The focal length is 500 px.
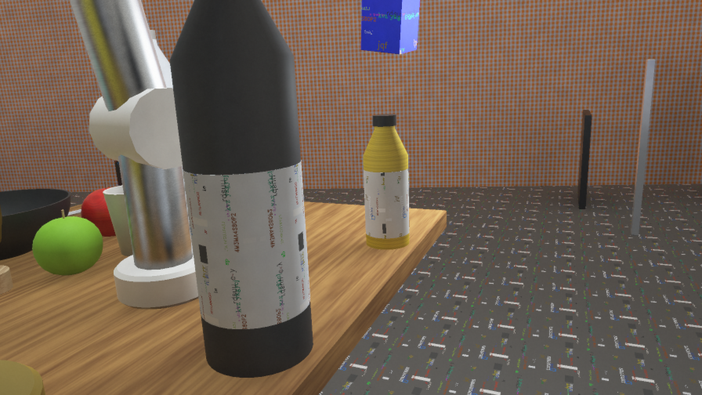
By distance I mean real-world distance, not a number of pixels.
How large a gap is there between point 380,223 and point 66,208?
0.439m

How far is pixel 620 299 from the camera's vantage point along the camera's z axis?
180.0cm

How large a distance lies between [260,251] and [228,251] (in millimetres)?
22

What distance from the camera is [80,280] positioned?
0.582 m

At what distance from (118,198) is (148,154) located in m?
0.199

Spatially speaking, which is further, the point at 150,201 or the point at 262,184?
the point at 150,201

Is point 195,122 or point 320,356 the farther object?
point 320,356

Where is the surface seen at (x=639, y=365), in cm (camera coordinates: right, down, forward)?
(80.5, 46.9, 140.2)

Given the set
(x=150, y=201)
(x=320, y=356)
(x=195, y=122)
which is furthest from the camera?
(x=150, y=201)

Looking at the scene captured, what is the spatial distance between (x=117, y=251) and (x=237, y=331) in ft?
1.271

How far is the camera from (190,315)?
19.01 inches

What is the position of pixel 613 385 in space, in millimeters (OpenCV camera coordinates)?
(689, 493, 1321)

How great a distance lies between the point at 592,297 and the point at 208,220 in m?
1.803

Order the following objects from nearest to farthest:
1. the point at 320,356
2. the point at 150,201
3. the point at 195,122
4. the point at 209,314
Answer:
the point at 195,122 < the point at 209,314 < the point at 320,356 < the point at 150,201

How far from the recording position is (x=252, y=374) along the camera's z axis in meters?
0.376

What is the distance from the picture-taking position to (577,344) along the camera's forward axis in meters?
1.523

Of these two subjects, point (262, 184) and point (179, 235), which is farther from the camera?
point (179, 235)

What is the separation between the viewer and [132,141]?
0.452 metres

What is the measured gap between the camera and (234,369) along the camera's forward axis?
14.85 inches

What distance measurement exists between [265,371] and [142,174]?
0.231 m

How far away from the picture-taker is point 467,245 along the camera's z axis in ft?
7.965

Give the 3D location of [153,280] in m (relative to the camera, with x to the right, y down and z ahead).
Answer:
(-0.192, 0.081, 0.489)

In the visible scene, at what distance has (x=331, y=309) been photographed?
0.481m
